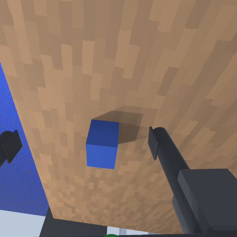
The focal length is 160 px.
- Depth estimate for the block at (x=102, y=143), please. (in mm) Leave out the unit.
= 263
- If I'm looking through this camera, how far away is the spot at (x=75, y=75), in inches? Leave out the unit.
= 9.3
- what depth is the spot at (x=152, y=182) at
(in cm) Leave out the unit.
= 46.2
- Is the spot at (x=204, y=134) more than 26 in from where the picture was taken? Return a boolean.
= False
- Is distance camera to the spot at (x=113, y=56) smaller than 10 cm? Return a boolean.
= False
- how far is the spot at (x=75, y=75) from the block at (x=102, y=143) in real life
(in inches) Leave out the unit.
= 4.6
